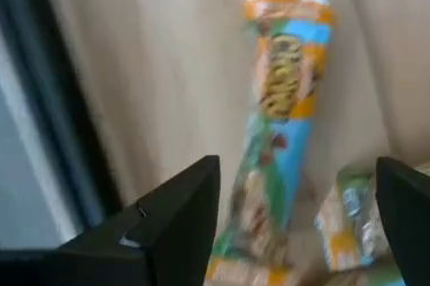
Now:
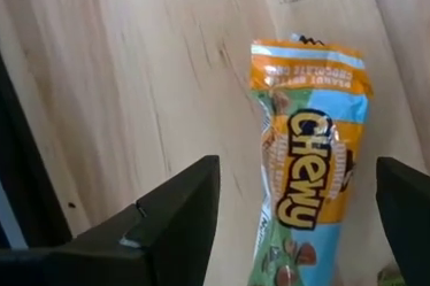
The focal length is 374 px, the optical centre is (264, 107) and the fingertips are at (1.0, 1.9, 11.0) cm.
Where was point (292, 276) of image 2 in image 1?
[270, 158]
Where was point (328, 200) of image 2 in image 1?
[298, 100]
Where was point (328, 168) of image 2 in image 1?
[300, 77]
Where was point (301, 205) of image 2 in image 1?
[278, 102]
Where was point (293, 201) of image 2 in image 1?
[272, 100]
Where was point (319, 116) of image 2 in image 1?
[293, 38]
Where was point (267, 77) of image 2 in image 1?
[255, 11]
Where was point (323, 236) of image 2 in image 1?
[294, 128]
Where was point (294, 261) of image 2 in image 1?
[271, 145]
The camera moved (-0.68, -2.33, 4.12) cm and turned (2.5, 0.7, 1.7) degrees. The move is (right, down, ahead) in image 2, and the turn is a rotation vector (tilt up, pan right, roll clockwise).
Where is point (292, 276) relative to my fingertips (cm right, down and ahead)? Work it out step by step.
Same point in image 1: (270, 158)
Lens distortion: small
With the camera's turn undone = (270, 158) rotated by (-2.5, -0.7, -1.7) degrees = (267, 175)
Parallax in y = 175 - 276 = -101 px
Pixels from centre = 175 - 107 = 68 px
Depth = (focal length * move down - pixels from centre * move ahead) / parallax = (374 * (-2.33) - 68 * 4.12) / (-101) = (-871.42 - 280.16) / (-101) = -1151.58 / (-101) = 11.4 cm
Right of the camera = (x - centre x) * depth / focal length = (292 - 264) * 11.4 / 374 = 0.9 cm
Down from the camera = (y - centre y) * depth / focal length = (276 - 107) * 11.4 / 374 = 5.2 cm
From the fingertips = (right, down, depth) - fingertips = (0.9, 5.2, 11.4) - (1.0, 1.9, 11.0) = (-0.1, 3.3, 0.4) cm
Would the fingertips close on that exact spot? no
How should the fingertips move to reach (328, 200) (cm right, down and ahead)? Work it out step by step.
Same point in image 1: (298, 100)
Lens distortion: small
With the camera's turn undone = (298, 100) rotated by (-2.5, -0.7, -1.7) degrees = (293, 115)
Parallax in y = 115 - 200 = -85 px
Pixels from centre = 115 - 107 = 8 px
Depth = (focal length * move down - pixels from centre * move ahead) / parallax = (374 * (-2.33) - 8 * 4.12) / (-85) = (-871.42 - 32.96) / (-85) = -904.38 / (-85) = 10.6 cm
Right of the camera = (x - centre x) * depth / focal length = (328 - 264) * 10.6 / 374 = 1.8 cm
Down from the camera = (y - centre y) * depth / focal length = (200 - 107) * 10.6 / 374 = 2.6 cm
From the fingertips = (right, down, depth) - fingertips = (1.8, 2.6, 10.6) - (1.0, 1.9, 11.0) = (0.8, 0.7, -0.4) cm
Would the fingertips close on that exact spot? yes
